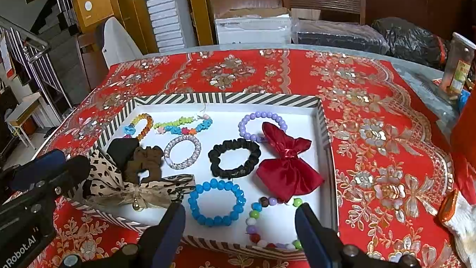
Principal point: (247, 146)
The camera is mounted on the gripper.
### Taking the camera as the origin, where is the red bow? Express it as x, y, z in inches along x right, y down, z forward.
(2.0, 1.0, 8.6)

